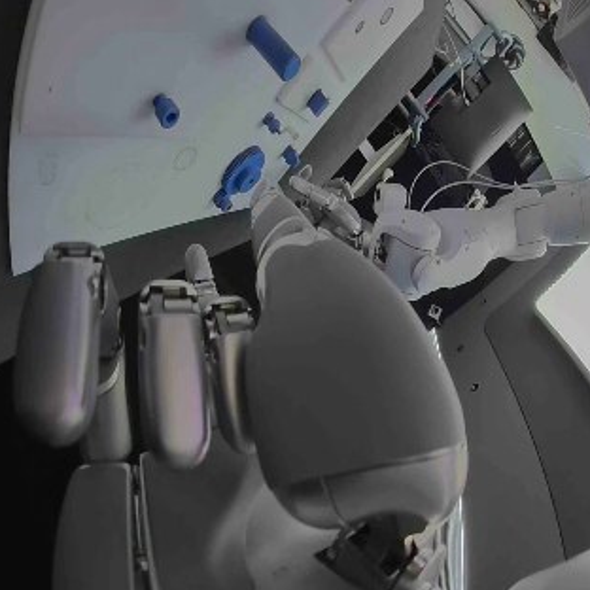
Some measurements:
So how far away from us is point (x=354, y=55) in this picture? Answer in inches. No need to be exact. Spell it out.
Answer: Ten inches
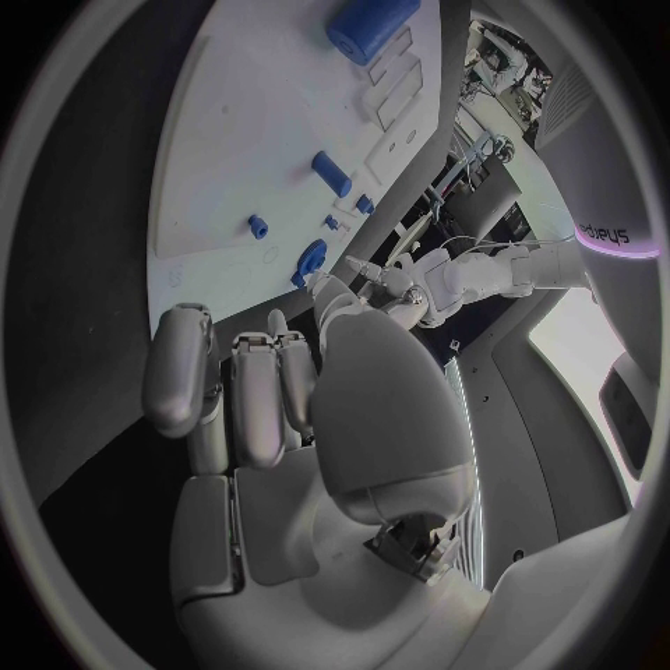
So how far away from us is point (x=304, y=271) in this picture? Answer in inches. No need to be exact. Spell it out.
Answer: Twelve inches
